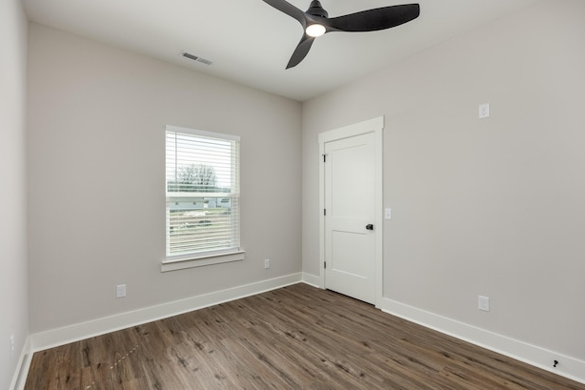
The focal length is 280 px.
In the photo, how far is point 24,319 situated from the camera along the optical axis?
2.23m

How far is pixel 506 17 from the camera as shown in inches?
92.5

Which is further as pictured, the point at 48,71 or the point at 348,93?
the point at 348,93

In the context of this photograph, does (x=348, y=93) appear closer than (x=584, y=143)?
No

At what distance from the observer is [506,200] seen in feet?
7.71

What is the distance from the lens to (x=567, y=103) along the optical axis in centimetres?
207

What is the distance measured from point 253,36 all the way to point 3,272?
256 cm

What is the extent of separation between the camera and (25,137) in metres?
2.36

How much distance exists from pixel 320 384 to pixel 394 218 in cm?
186

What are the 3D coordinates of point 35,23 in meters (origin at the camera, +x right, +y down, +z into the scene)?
(-2.21, -1.48, 2.48)

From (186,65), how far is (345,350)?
336 centimetres

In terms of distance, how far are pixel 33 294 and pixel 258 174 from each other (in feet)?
8.41

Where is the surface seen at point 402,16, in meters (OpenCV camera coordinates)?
(0.70, -1.14, 1.81)

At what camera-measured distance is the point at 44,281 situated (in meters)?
2.48

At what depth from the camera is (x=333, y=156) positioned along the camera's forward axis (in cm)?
391

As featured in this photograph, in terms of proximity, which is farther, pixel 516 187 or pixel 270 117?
pixel 270 117

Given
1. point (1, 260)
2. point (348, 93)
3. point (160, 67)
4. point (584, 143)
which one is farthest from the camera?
point (348, 93)

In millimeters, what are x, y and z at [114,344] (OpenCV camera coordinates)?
(-1575, 1329, 2511)

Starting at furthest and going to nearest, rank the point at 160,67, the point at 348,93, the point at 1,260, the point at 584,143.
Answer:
1. the point at 348,93
2. the point at 160,67
3. the point at 584,143
4. the point at 1,260

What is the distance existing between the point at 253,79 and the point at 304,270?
282 cm

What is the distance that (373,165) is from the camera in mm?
3384

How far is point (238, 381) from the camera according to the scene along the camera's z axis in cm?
200

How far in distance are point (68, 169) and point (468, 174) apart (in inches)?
144
